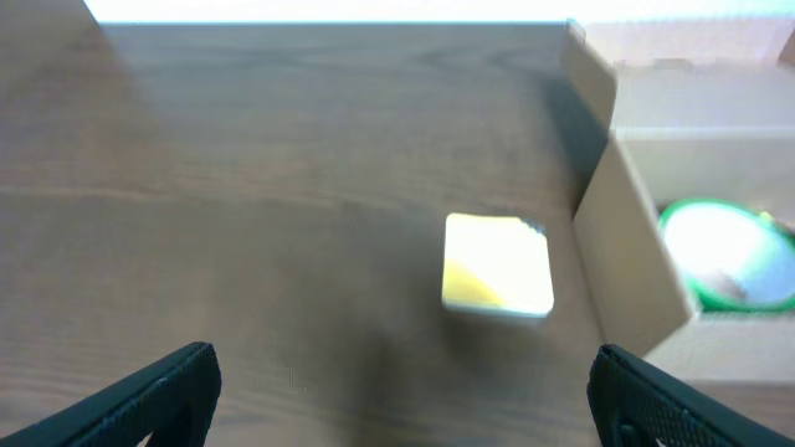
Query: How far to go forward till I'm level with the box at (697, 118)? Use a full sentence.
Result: The gripper's remaining advance to be level with the box at (697, 118) is 0.216 metres.
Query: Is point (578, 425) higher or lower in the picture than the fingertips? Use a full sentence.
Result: Point (578, 425) is lower in the picture.
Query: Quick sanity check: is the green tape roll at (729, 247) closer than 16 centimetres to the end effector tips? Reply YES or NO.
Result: NO
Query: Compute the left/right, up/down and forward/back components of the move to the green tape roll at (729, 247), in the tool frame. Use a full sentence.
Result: Go 0.244 metres to the right, 0.073 metres down and 0.188 metres forward.
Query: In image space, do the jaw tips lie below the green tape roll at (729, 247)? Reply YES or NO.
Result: YES.
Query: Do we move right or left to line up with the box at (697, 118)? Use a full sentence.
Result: From the hand's current position, the box at (697, 118) is to the right.
